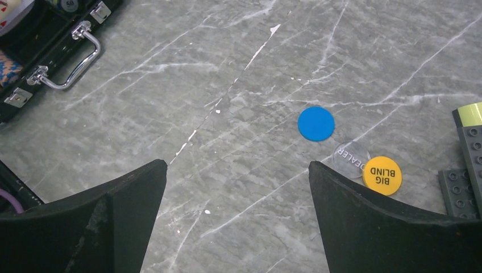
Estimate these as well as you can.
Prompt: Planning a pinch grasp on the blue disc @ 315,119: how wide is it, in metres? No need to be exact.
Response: 0.05 m

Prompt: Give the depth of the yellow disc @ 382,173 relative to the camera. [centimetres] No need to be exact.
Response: 32 cm

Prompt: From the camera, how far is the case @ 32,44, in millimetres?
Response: 415 mm

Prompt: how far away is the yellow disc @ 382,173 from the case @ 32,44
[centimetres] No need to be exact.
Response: 59 cm

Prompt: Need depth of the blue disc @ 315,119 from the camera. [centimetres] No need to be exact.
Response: 35 cm

